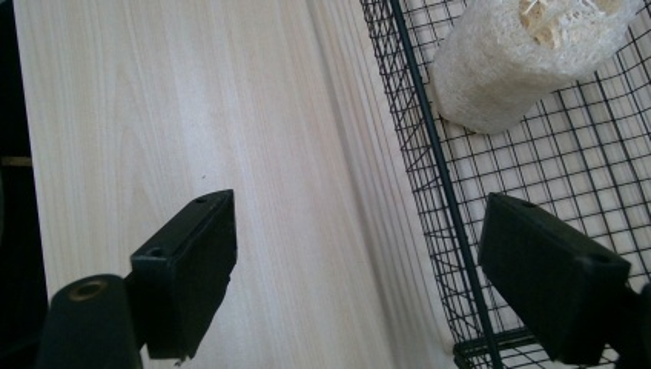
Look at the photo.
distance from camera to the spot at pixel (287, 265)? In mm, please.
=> 206 mm
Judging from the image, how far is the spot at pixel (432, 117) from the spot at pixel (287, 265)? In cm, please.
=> 12.5 cm
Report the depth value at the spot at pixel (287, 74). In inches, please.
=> 8.8 in
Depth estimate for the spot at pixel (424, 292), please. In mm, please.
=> 200 mm
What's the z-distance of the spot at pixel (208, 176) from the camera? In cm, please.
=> 21.7 cm
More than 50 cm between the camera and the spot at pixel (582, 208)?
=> No
